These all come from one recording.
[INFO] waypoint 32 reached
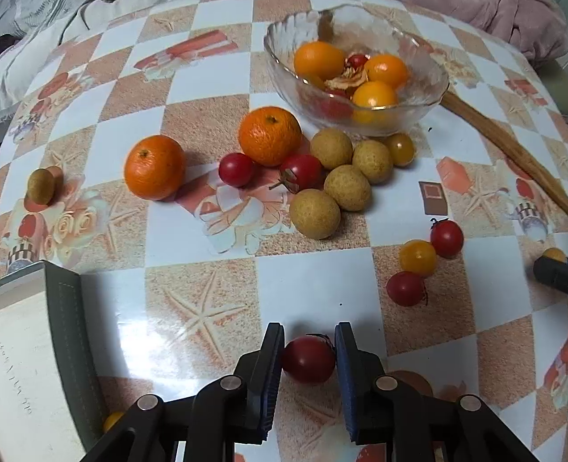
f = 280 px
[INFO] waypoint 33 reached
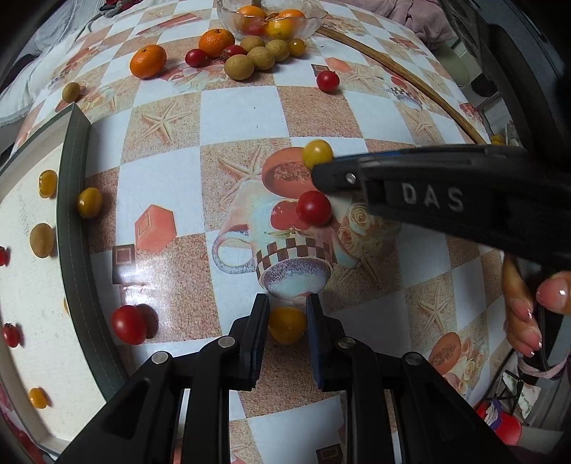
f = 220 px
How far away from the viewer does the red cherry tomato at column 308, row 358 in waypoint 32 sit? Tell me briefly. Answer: Approximately 102 millimeters.
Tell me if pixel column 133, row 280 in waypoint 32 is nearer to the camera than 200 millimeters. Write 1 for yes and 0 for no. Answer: 1
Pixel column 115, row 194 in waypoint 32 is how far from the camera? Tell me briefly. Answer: Estimated at 162 millimeters.
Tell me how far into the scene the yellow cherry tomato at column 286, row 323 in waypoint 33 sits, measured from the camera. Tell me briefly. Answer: Maybe 113 millimeters.
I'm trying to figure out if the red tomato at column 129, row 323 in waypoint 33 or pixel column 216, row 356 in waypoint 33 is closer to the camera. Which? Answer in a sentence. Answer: That's pixel column 216, row 356 in waypoint 33.
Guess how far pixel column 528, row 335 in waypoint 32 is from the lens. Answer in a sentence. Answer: I'd say 134 millimeters.
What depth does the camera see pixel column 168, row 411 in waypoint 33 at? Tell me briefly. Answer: Estimated at 47 millimeters.
